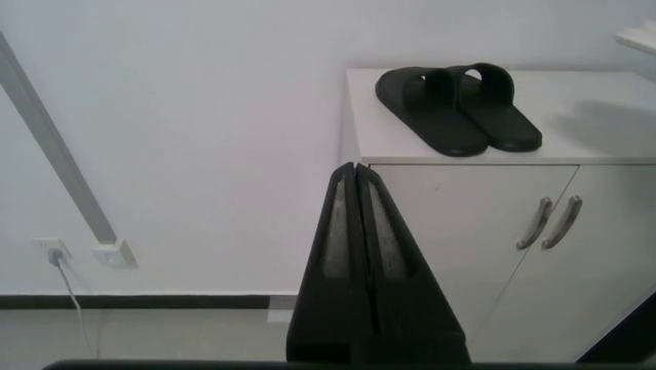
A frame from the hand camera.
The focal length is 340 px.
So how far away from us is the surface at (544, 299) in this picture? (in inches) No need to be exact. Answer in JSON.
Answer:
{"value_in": 18}
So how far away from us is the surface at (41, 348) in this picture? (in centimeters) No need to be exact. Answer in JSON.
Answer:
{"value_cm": 73}
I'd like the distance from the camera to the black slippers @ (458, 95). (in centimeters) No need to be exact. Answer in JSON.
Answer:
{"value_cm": 35}
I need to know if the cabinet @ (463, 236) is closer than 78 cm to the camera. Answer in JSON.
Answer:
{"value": true}
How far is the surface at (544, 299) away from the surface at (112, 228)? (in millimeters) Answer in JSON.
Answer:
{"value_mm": 752}
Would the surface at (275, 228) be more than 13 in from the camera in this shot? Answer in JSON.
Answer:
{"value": true}
